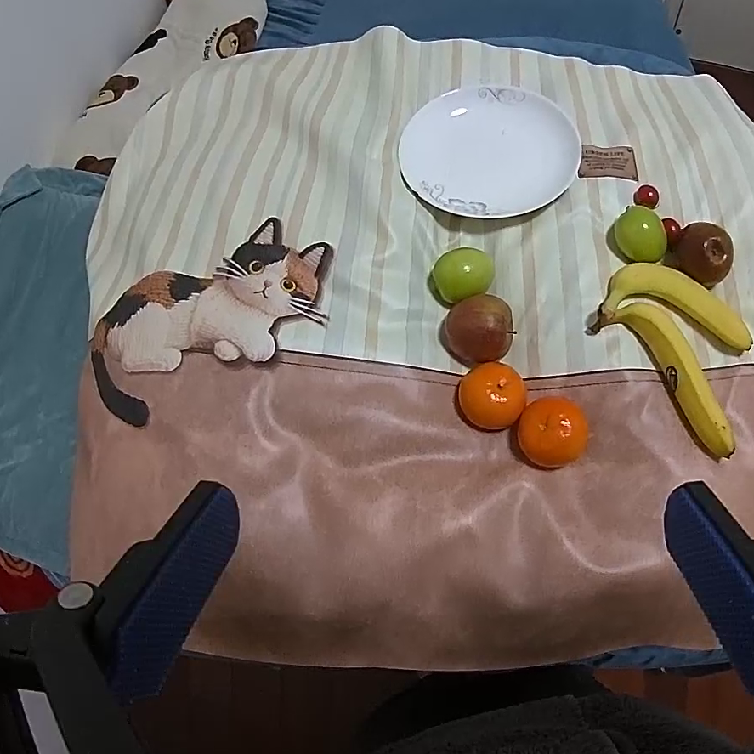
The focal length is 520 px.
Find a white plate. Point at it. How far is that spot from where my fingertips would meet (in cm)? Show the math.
Where the fingertips would meet: at (447, 467), depth: about 13.1 cm
White plate: at (485, 152), depth: about 55.3 cm
Ahead = object depth - fingertip depth = 55.3 - 13.1 = 42.2 cm
Right of the fingertips: about 4.1 cm
Down from the fingertips: about -23.2 cm
Straight-line distance = sqrt(ahead^2 + right^2 + down^2) = sqrt(42.2^2 + 4.1^2 + (-23.2)^2) = 48.3 cm
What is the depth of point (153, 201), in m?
0.51
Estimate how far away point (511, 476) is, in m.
0.40
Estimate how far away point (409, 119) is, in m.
0.56
